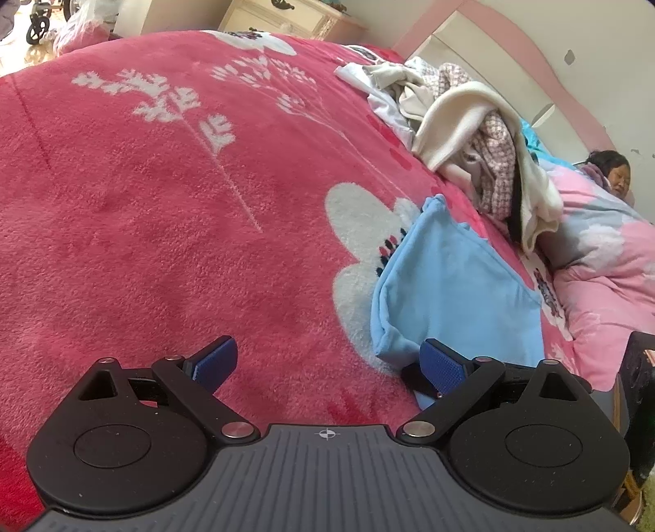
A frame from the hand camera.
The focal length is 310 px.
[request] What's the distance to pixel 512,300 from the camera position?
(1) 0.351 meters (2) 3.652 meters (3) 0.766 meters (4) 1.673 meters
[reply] (1)
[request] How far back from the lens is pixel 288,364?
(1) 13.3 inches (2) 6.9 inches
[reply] (2)
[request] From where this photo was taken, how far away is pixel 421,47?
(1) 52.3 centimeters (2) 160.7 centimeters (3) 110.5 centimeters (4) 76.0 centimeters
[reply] (3)
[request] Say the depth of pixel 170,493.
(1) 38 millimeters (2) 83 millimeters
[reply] (1)
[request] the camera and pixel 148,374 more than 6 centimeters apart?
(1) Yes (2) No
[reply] (1)
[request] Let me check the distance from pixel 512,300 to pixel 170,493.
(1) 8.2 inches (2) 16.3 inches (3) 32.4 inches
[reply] (2)
